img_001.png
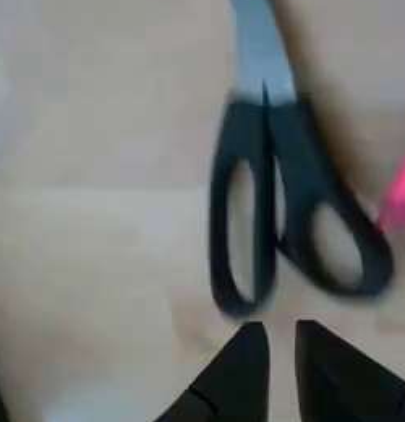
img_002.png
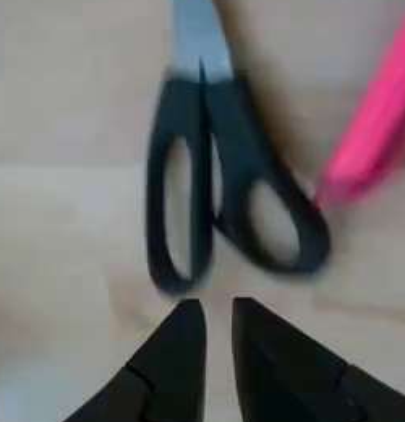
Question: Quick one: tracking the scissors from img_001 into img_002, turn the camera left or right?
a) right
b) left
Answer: b

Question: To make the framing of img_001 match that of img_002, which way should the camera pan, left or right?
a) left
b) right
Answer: b

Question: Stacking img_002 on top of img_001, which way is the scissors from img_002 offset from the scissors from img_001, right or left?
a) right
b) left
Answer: b

